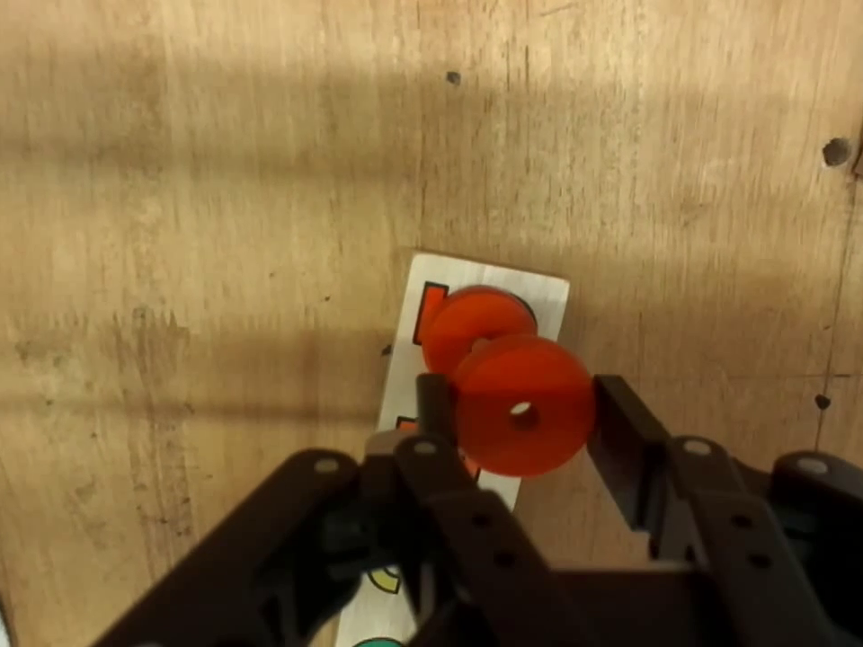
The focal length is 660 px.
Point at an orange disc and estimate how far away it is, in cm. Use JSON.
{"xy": [526, 407], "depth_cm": 16.5}
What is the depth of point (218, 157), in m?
0.212
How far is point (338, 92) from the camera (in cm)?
20.9
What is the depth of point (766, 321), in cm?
23.6
